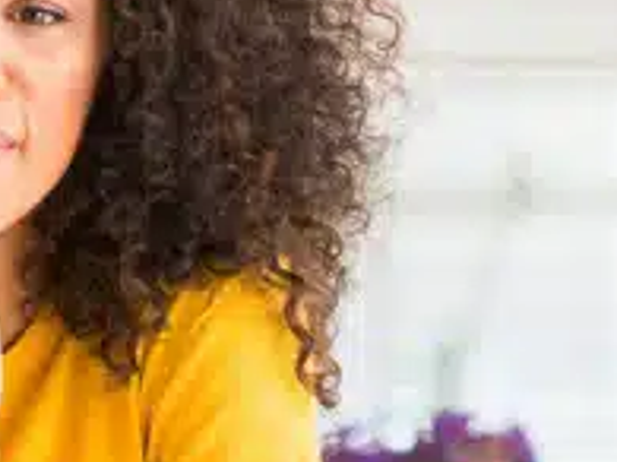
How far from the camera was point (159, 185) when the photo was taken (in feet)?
5.29

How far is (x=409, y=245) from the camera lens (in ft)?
10.7

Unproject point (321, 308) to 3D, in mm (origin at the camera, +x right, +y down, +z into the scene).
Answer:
(7, 40, 1636)

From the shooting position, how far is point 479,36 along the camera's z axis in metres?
3.22

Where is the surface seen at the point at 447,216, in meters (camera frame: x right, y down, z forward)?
(0.15, -0.01, 3.28)

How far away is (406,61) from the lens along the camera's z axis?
3213mm

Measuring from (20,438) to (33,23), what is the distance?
0.71ft

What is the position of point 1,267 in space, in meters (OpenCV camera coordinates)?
(-0.16, 0.02, 1.65)

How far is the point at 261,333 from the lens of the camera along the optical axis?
162cm

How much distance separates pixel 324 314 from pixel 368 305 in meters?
1.64

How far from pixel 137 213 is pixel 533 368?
5.52 ft

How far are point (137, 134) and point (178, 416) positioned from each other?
0.15 metres

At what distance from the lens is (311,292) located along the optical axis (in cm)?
164

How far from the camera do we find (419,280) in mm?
3280

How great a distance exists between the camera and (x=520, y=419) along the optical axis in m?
3.25

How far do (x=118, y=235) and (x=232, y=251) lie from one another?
64mm

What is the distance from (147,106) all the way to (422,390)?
5.54ft

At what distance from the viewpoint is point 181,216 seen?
5.32ft
